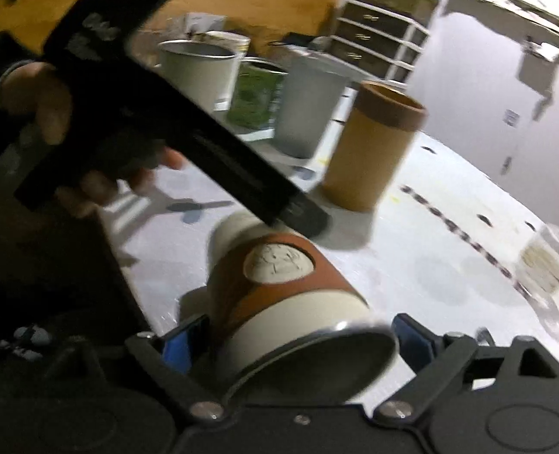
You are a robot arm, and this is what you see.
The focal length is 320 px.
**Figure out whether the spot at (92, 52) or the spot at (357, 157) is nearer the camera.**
The spot at (92, 52)

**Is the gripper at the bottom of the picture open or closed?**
It is open.

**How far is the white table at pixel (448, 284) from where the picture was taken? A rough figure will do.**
28 centimeters

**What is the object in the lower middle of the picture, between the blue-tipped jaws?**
It is a cream-and-brown cup tipped on its side.

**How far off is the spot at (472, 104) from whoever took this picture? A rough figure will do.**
107 centimeters

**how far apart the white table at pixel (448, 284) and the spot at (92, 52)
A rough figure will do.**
33 centimeters

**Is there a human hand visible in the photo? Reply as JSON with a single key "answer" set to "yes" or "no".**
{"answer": "yes"}

